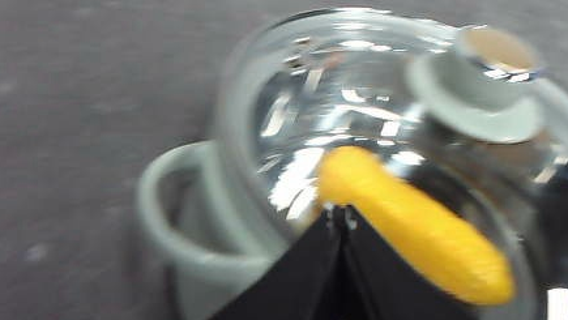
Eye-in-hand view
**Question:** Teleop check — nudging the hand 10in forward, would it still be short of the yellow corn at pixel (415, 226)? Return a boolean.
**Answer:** false

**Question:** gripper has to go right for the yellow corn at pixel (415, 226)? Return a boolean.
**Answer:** true

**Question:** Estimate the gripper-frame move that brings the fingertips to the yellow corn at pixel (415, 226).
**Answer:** right by 1.7in, down by 4.2in, forward by 6.8in

